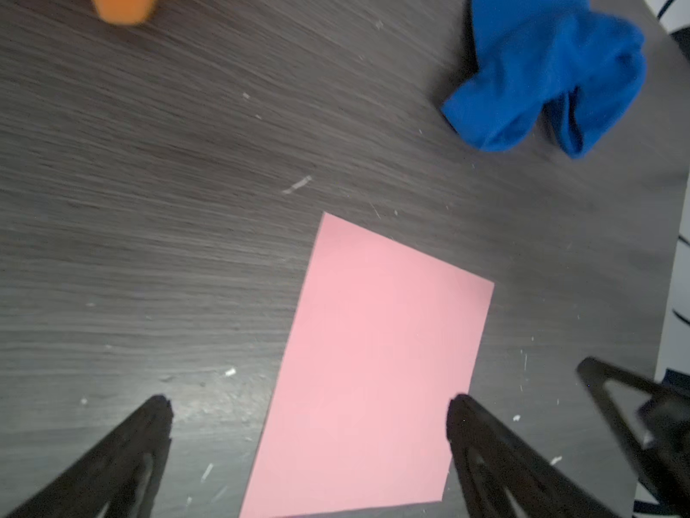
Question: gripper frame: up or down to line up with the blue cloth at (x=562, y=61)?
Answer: Up.

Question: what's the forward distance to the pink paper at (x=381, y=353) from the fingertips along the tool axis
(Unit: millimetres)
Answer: 106 mm.

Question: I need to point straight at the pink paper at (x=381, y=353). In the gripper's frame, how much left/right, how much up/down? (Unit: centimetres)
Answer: 6.1 cm to the right, 8.2 cm down.

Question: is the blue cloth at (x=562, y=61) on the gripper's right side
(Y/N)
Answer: Y.

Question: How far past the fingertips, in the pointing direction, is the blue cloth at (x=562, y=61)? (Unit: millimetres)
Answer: 168 mm.

